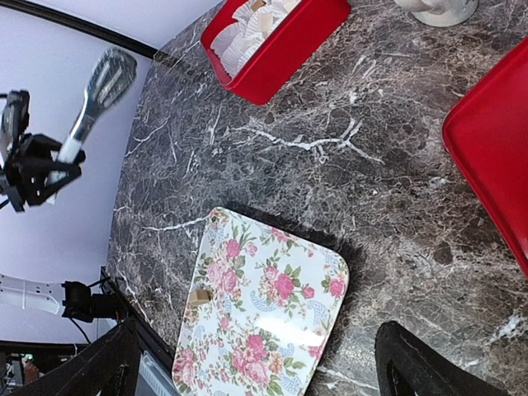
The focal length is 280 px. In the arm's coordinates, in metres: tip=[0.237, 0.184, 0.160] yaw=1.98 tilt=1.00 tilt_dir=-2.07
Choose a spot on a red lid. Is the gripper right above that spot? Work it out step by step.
Red lid: pixel (487, 127)
Where the gripper would land: (391, 300)
Gap right in the image ≈ 0.099 m
Gap up in the image ≈ 0.118 m
Image right, in the arm's axes = (cos(yaw), sin(yaw)) = (cos(1.98), sin(1.98)) = (-0.398, 0.917)
Image up, in the arm's axes = (-sin(yaw), cos(yaw)) = (-0.917, -0.398)
Move = gap right × image right + gap up × image up = 0.099 × (-0.398, 0.917) + 0.118 × (-0.917, -0.398) = (-0.148, 0.044) m
Target = tip + move = (0.237, 0.184) + (-0.148, 0.044) = (0.089, 0.228) m
Length of the move = √((-0.148)² + 0.044²) = 0.154 m
Lined up (within 0.02 m)? 0.154 ≥ 0.02, so no
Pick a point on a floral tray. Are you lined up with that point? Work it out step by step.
Floral tray: pixel (253, 341)
Where the gripper would land: (391, 300)
Gap right in the image ≈ -0.156 m
Gap up in the image ≈ -0.050 m
Image right, in the arm's axes = (cos(yaw), sin(yaw)) = (cos(1.98), sin(1.98)) = (-0.398, 0.917)
Image up, in the arm's axes = (-sin(yaw), cos(yaw)) = (-0.917, -0.398)
Move = gap right × image right + gap up × image up = -0.156 × (-0.398, 0.917) + (-0.050) × (-0.917, -0.398) = (0.108, -0.123) m
Target = tip + move = (0.237, 0.184) + (0.108, -0.123) = (0.345, 0.061) m
Length of the move = √(0.108² + (-0.123)²) = 0.164 m
Lined up (within 0.02 m)? 0.164 ≥ 0.02, so no
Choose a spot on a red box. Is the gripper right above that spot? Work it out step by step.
Red box: pixel (314, 20)
Where the gripper would land: (391, 300)
Gap right in the image ≈ -0.023 m
Gap up in the image ≈ 0.289 m
Image right, in the arm's axes = (cos(yaw), sin(yaw)) = (cos(1.98), sin(1.98)) = (-0.398, 0.917)
Image up, in the arm's axes = (-sin(yaw), cos(yaw)) = (-0.917, -0.398)
Move = gap right × image right + gap up × image up = -0.023 × (-0.398, 0.917) + 0.289 × (-0.917, -0.398) = (-0.256, -0.136) m
Target = tip + move = (0.237, 0.184) + (-0.256, -0.136) = (-0.019, 0.048) m
Length of the move = √((-0.256)² + (-0.136)²) = 0.290 m
Lined up (within 0.02 m)? 0.290 ≥ 0.02, so no
